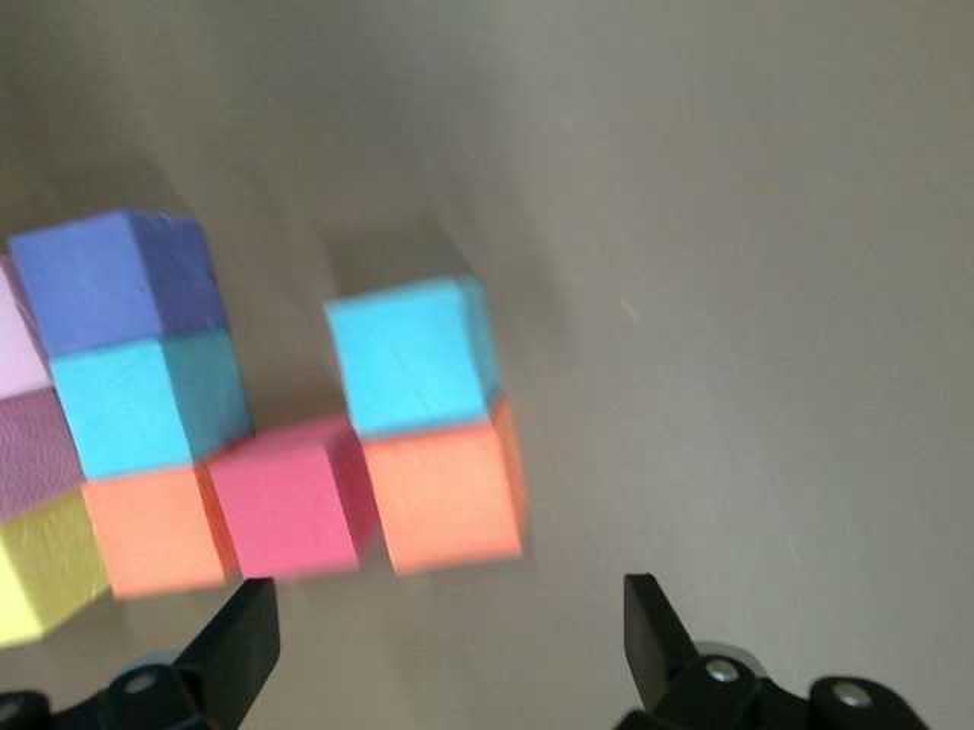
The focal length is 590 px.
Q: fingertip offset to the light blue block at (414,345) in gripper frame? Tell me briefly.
Should be 21 mm to the left, 58 mm up and 97 mm forward.
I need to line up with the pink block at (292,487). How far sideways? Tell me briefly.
79 mm to the left, roughly.
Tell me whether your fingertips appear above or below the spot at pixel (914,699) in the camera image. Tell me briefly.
The fingertips appear above the spot at pixel (914,699) in the camera image.
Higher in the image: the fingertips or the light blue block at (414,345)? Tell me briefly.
The light blue block at (414,345) is higher in the image.
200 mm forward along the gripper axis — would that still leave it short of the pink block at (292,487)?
no
